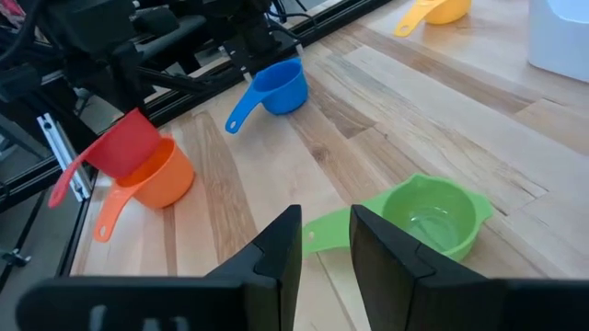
depth at pixel (x=238, y=110) (centimeters): 39.6
real distance pixel (x=467, y=208) to pixel (x=533, y=37) (centimeters): 21.9
measured depth of pixel (x=533, y=37) (centimeters): 29.7
front-most of pixel (x=149, y=263), pixel (x=100, y=310): pixel (x=100, y=310)
estimated depth of pixel (x=467, y=208) (centimeters): 20.5
depth of pixel (x=511, y=243) (centimeters): 20.6
